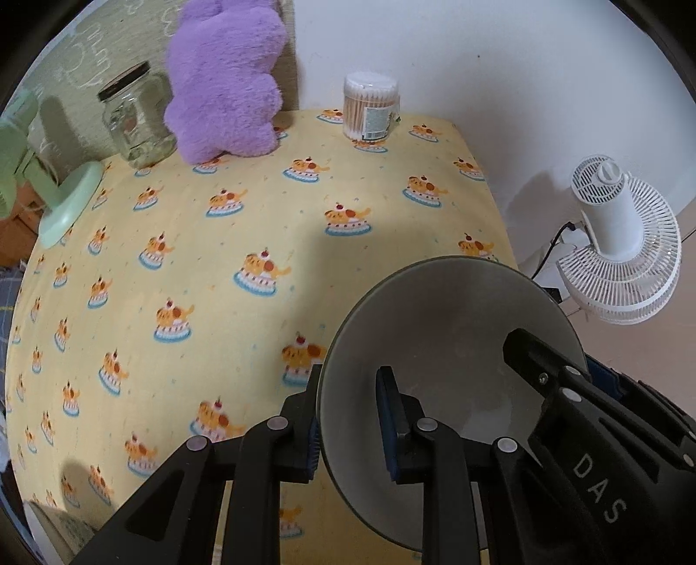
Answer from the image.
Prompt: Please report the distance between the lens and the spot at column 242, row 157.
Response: 24.2cm from the camera.

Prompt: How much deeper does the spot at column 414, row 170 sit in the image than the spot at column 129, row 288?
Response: 6.0cm, approximately.

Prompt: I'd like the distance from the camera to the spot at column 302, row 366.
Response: I'd say 17.2cm.

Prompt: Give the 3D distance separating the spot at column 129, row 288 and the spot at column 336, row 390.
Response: Just about 22.3cm.

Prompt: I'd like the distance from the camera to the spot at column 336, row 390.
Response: Looks like 9.3cm.

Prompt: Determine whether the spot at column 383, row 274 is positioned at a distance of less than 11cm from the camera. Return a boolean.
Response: false

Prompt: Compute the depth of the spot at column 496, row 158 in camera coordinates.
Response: Estimated at 36.4cm.

